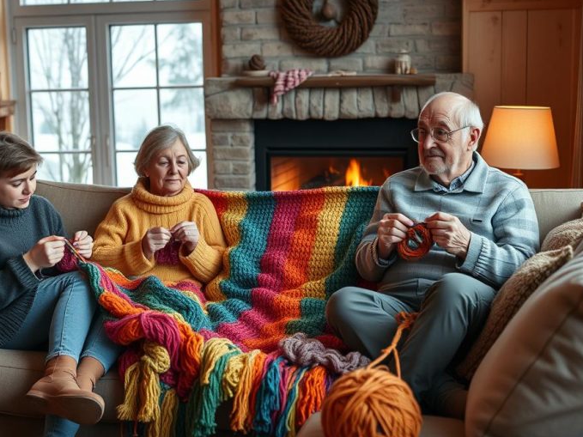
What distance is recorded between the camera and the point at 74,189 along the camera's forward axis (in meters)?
2.78

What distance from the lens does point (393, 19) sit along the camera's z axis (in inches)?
167

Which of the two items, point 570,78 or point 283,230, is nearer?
point 283,230

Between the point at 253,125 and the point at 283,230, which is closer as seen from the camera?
the point at 283,230

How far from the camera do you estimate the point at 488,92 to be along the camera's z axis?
161 inches

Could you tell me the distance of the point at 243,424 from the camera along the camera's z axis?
201 centimetres

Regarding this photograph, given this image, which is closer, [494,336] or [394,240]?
[494,336]

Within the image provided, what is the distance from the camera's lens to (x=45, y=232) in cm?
247

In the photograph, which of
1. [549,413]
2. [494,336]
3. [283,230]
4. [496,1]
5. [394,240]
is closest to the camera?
[549,413]

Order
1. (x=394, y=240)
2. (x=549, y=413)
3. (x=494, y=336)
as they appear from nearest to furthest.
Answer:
(x=549, y=413) < (x=494, y=336) < (x=394, y=240)

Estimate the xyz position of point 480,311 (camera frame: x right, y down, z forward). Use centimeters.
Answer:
(43, 21, 194)

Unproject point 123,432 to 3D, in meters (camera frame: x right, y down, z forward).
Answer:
(-0.43, 0.54, 2.14)

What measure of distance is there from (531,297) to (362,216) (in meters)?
1.06

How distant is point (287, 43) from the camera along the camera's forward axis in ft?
14.3

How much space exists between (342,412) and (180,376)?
756 mm

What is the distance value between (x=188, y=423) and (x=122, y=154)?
3.00 metres

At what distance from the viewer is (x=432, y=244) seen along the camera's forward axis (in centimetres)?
221

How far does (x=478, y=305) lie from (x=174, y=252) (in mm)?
1008

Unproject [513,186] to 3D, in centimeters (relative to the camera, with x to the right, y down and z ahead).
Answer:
(60, -9, 230)

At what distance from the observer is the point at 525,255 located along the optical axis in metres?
2.17

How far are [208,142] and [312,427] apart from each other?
125 inches

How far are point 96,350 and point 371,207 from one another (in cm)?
93

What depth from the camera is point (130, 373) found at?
212 cm
